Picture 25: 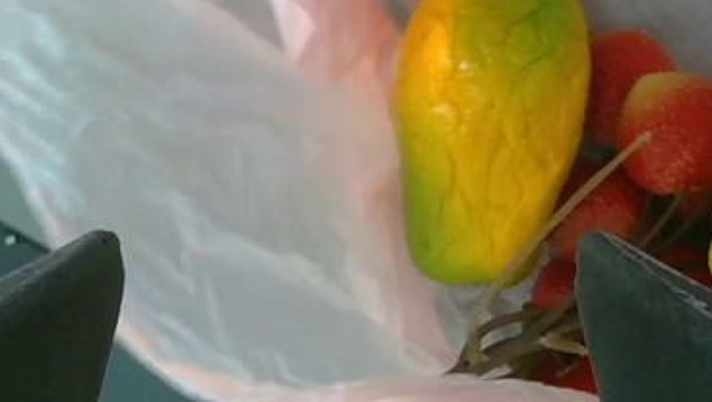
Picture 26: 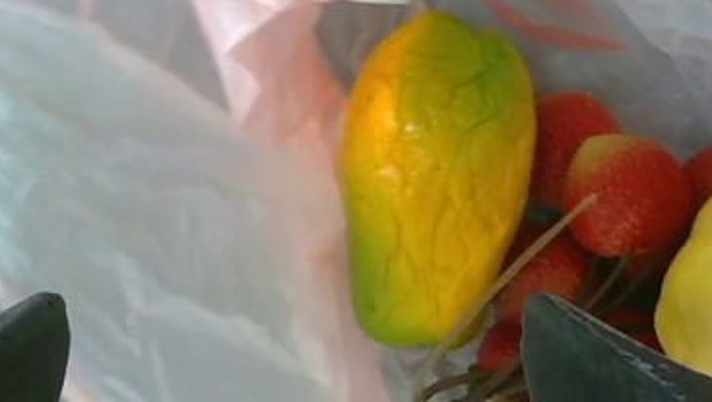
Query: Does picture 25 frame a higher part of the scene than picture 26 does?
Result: no
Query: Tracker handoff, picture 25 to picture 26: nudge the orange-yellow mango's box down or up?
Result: down
